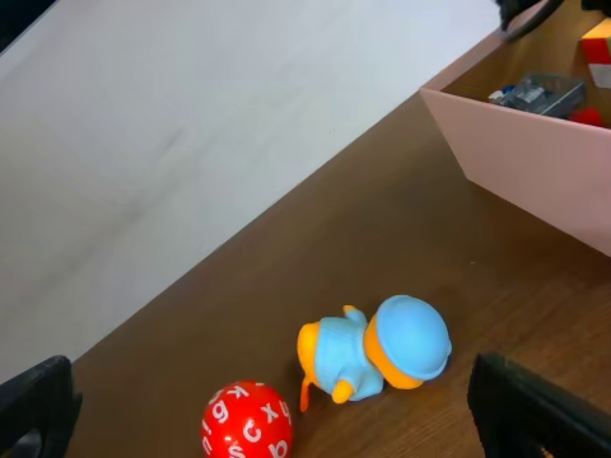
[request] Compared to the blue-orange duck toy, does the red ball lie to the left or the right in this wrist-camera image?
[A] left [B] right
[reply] [A] left
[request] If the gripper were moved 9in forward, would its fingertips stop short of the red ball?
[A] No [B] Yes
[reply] [A] No
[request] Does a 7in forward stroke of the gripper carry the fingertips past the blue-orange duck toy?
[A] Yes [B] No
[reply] [A] Yes
